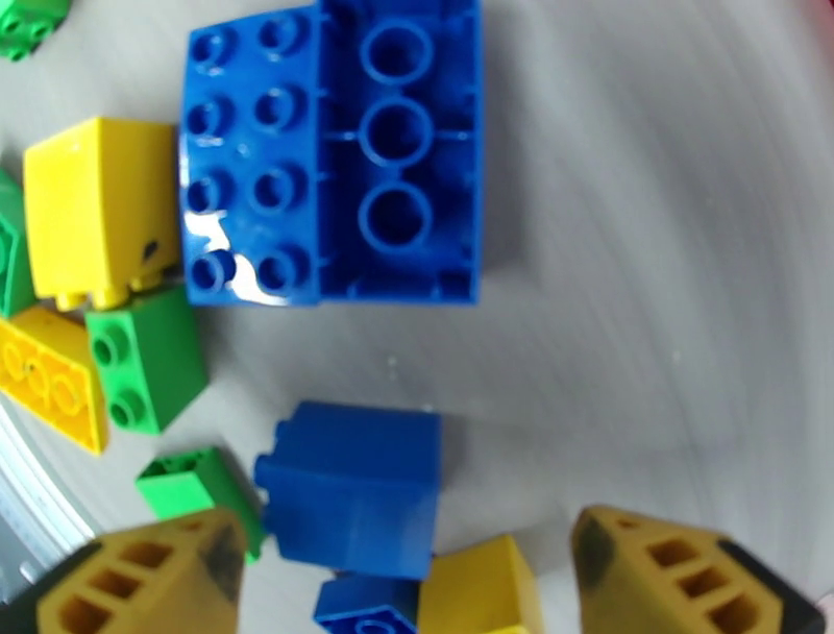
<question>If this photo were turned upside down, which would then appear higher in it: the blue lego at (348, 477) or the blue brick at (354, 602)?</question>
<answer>the blue brick</answer>
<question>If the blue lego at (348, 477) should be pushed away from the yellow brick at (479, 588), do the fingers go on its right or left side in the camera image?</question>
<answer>right</answer>
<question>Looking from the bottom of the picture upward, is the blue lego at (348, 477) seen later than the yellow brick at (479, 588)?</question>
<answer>yes</answer>
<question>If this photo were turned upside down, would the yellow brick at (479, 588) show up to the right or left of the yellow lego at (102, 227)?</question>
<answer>left</answer>
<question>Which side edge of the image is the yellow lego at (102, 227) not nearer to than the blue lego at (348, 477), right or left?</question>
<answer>right</answer>
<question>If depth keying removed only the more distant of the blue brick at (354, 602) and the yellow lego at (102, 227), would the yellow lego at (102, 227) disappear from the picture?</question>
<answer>no</answer>
